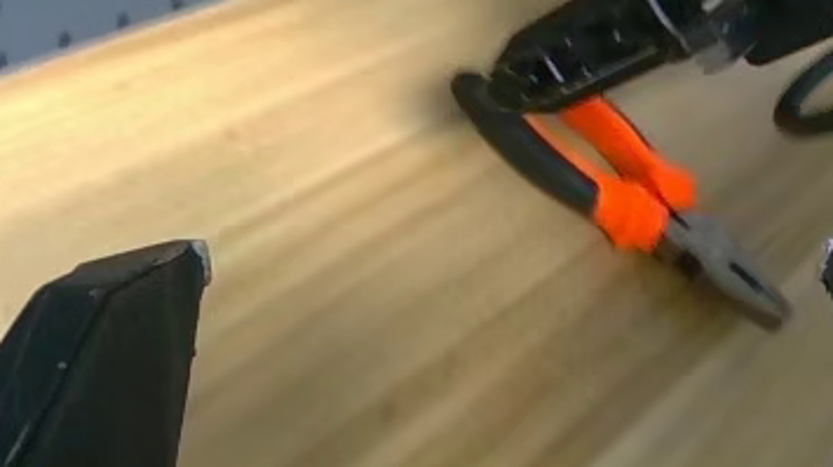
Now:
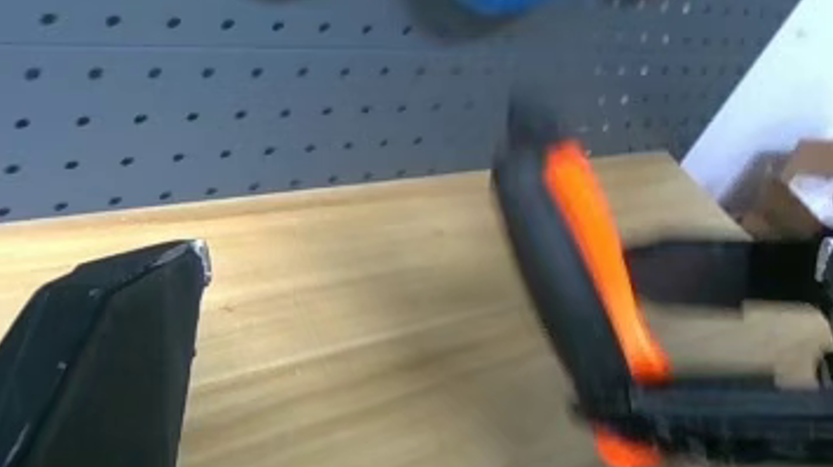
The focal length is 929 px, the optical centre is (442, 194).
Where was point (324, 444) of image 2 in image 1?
[382, 263]
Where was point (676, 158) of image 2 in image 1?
out of view
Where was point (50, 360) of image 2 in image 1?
on the gripper
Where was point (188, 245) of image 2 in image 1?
on the gripper
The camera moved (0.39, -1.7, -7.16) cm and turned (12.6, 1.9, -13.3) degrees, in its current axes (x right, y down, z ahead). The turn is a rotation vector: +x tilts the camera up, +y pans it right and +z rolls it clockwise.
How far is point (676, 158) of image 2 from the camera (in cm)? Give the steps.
In image 1: out of view, so can't triangulate
Depth: about 71.9 cm
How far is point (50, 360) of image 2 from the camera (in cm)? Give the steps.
In image 1: it moves with the camera, so can't triangulate
Depth: about 7.2 cm
